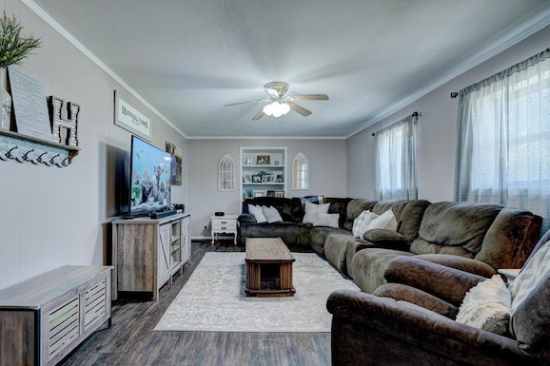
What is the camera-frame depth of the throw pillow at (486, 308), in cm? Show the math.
Opposite edges: (496, 274), (481, 329)
Actual size parallel to the image plane ≈ 23.7 cm
Size in pixels = √((496 - 481)² + (329 - 274)²) = 57 px
Focal length ≈ 290 px
Depth = focal length · actual size / size in pixels = 290 · 23.7 / 57 = 120.6 cm
